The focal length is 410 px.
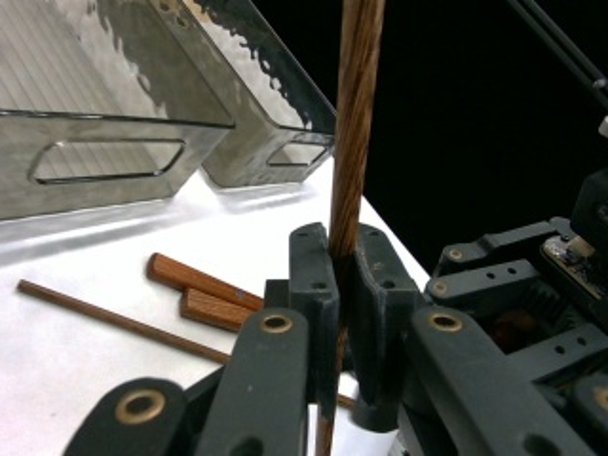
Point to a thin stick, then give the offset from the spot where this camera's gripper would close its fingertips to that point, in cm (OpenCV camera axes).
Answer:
[120, 322], offset (-10.3, 4.1, 9.8)

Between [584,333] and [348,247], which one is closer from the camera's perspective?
[348,247]

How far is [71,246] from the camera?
8.69 inches

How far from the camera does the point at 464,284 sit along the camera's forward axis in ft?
0.54

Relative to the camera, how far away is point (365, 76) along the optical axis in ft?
0.25

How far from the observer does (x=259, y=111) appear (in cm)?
30.5

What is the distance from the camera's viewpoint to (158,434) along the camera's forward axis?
4.9 cm

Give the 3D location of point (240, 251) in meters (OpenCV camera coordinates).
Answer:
(-0.049, 0.018, 0.315)

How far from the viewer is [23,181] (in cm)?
18.6

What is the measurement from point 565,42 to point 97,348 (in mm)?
1130

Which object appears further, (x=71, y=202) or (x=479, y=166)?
(x=479, y=166)

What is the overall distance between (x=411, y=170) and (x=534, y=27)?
43.3cm

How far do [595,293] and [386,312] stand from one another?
0.399ft

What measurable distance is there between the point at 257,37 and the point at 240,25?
0.03 m

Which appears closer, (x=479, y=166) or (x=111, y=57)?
(x=111, y=57)

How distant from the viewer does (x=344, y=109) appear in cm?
7.9

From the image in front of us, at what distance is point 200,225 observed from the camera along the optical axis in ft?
0.99

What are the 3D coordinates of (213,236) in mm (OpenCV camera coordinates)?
(-67, 6, 305)
